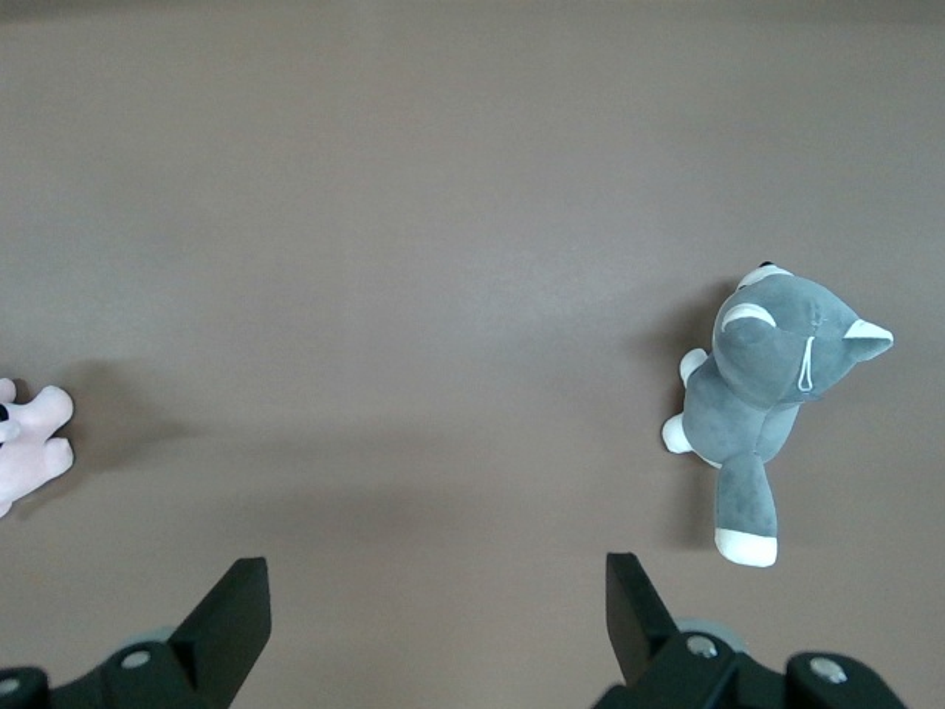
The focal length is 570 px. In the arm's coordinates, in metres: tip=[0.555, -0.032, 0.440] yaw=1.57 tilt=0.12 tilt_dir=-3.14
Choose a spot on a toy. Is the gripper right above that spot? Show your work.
Toy: at (786, 338)
Where the gripper would land: (463, 413)
Gap right in the picture: about 0.268 m
Gap up in the picture: about 0.070 m
Picture right, in the arm's axes = (cos(yaw), sin(yaw)) = (cos(1.57), sin(1.57)) = (0.001, 1.000)
Picture up, in the arm's axes = (-sin(yaw), cos(yaw)) = (-1.000, 0.001)
Move = gap right * picture right + gap up * picture up = 0.268 * (0.001, 1.000) + 0.070 * (-1.000, 0.001) = (-0.070, 0.268) m
New position = tip + move = (0.555, -0.032) + (-0.070, 0.268) = (0.485, 0.236) m
Distance to move = sqrt((-0.070)^2 + 0.268^2) = 0.277 m
Lined up (within 0.02 m)? 0.277 >= 0.02, so no
